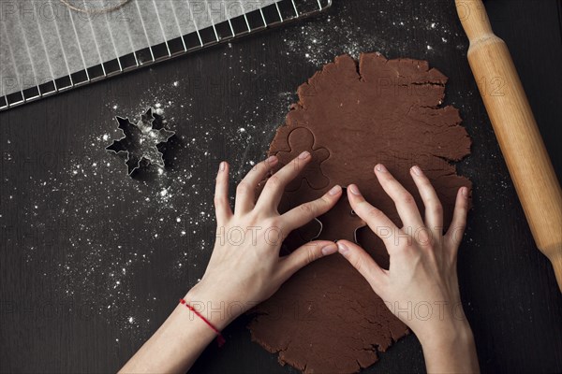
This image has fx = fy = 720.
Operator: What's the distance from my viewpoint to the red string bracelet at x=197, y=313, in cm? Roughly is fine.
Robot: Estimated at 61 cm.
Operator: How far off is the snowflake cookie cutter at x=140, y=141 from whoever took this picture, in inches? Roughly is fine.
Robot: Around 27 in.
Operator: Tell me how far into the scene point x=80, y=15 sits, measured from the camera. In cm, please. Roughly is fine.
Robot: Approximately 68 cm.
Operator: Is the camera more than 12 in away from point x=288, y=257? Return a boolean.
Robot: True
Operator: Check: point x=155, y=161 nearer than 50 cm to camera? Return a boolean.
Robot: False
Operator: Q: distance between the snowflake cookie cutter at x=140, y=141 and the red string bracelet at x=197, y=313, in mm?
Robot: Around 176 mm, point to point.
